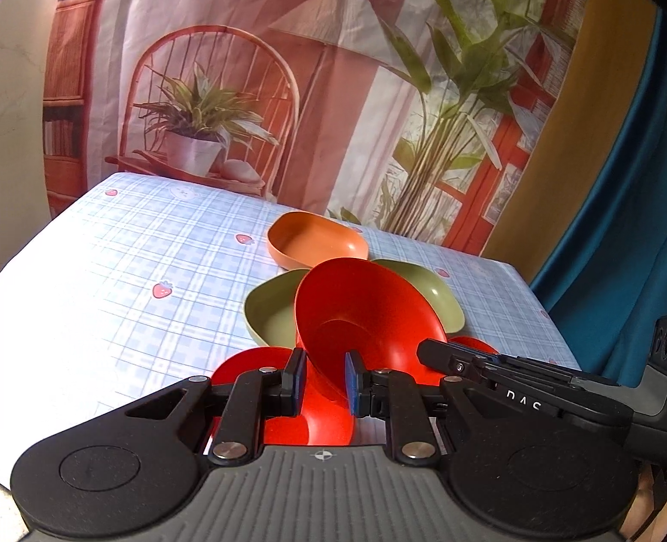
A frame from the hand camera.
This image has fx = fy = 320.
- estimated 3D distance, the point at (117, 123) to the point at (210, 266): 47.5 cm.
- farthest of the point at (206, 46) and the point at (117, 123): The point at (117, 123).
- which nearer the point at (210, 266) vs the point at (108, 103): The point at (210, 266).
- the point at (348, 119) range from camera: 53.6 cm.
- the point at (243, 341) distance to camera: 29.0 cm.
